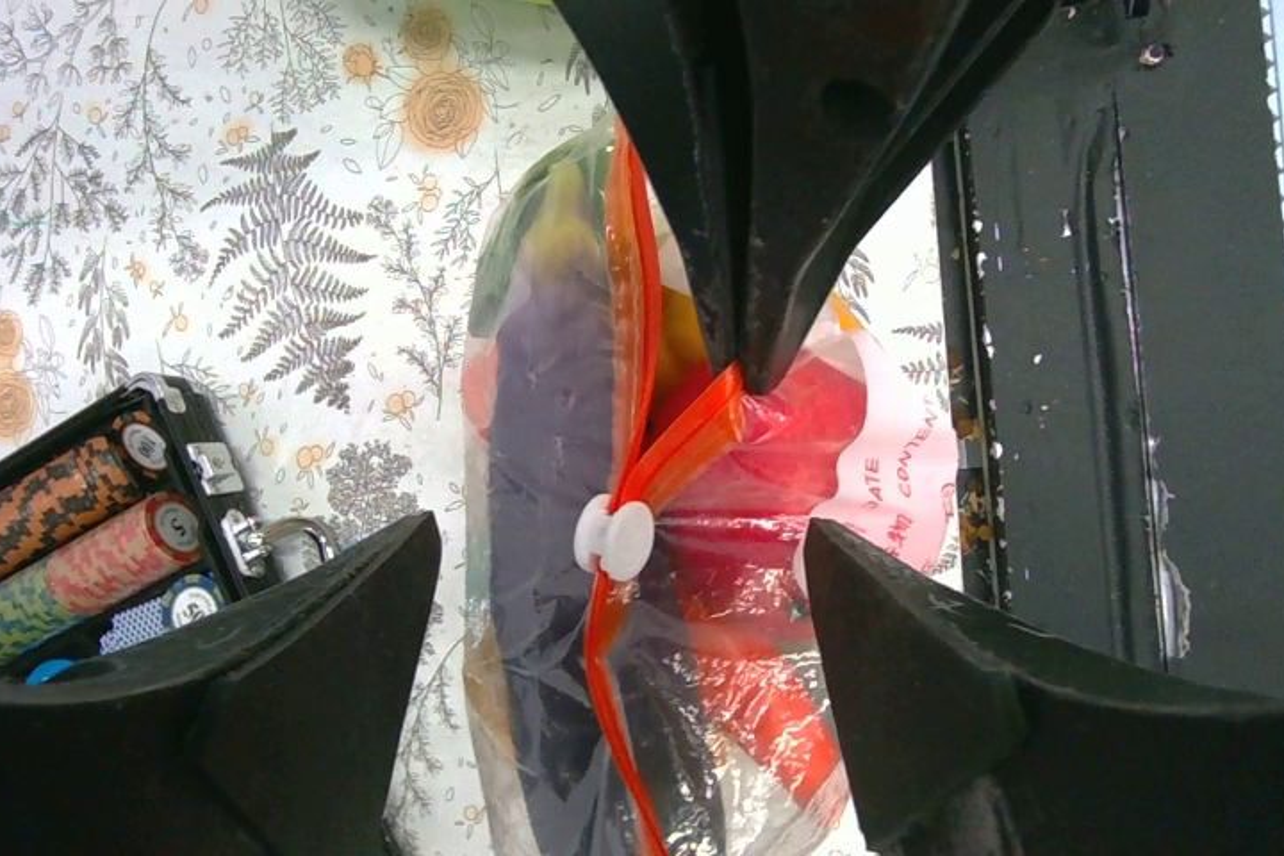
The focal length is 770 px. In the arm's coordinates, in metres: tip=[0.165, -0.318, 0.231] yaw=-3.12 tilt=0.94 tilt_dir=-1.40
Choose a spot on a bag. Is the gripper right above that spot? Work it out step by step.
Bag: pixel (655, 477)
Going straight down, the gripper lands at: (618, 532)
Error right in the image ≈ 0.007 m
Error up in the image ≈ 0.011 m
Image right, in the arm's axes = (cos(yaw), sin(yaw)) = (cos(-3.12), sin(-3.12)) = (-1.000, -0.022)
Image up, in the arm's axes = (-sin(yaw), cos(yaw)) = (0.022, -1.000)
Move = error right * image right + error up * image up = 0.007 * (-1.000, -0.022) + 0.011 * (0.022, -1.000) = (-0.007, -0.011) m
Target = tip + move = (0.165, -0.318) + (-0.007, -0.011) = (0.158, -0.329) m
Length of the move = sqrt((-0.007)^2 + (-0.011)^2) = 0.013 m
Lined up (within 0.02 m)? 0.013 < 0.02, so yes
